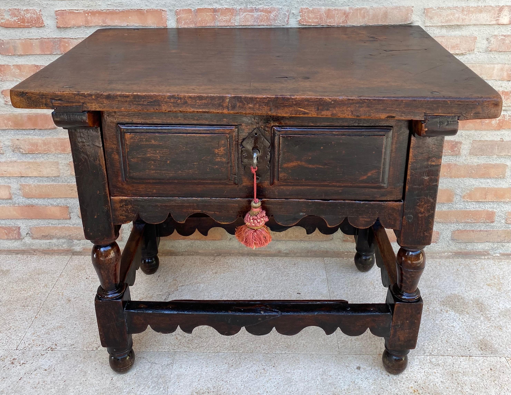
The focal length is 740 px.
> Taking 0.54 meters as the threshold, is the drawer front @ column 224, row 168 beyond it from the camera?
Yes
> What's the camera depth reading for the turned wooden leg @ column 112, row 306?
1.3 meters
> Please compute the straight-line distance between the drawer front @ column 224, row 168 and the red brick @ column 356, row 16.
0.5 meters
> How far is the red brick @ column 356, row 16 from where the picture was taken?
1.5 meters
